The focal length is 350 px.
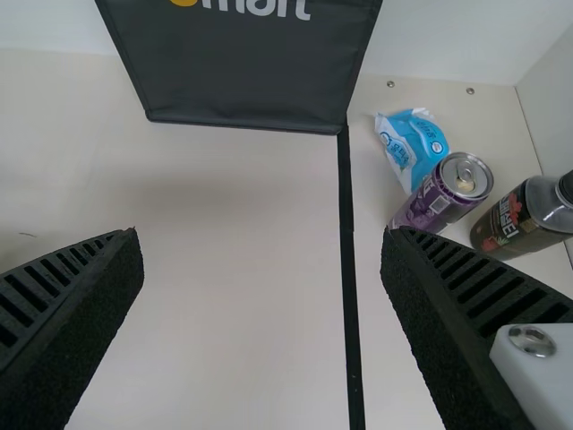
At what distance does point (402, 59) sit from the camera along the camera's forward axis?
57.0 cm

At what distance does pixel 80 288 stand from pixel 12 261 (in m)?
0.45

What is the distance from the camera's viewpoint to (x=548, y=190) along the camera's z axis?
0.36 m

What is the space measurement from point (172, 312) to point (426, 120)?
0.42m

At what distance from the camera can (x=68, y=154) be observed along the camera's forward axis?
490 mm

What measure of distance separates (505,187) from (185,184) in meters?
0.47

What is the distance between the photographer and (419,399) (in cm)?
39.2

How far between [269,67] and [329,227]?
0.710 feet

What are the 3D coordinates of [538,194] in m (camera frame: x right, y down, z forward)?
(0.264, -0.021, 0.366)

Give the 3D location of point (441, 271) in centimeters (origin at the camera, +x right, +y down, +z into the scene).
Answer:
(3.9, 1.4, 8.8)

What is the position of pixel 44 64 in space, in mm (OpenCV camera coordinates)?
(-387, -240, 554)

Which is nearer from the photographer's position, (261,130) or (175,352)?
(175,352)

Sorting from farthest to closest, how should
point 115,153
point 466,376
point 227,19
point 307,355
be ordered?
point 115,153 > point 307,355 > point 227,19 > point 466,376

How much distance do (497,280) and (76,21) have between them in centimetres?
64.5

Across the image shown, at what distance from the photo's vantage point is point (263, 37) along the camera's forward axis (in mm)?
391

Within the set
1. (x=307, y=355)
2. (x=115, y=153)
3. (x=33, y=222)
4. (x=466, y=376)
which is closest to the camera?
(x=466, y=376)

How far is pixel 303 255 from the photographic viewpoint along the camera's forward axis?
0.45 m

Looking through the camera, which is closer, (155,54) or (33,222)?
(155,54)

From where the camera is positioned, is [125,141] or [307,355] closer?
[307,355]

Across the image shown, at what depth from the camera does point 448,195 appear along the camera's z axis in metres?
0.34

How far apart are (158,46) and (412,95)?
1.309ft

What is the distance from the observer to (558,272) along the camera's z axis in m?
0.47

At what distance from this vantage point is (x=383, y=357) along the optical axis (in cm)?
40.9
